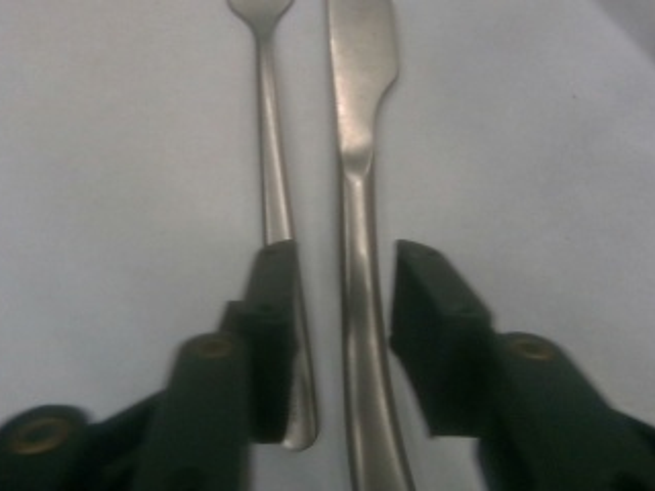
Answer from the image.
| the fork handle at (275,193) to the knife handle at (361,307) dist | 4.3 cm |
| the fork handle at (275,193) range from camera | 13.6 cm |
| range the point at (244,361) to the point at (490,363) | 3.8 cm |
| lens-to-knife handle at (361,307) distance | 13.4 cm |
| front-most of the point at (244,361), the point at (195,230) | the point at (244,361) |
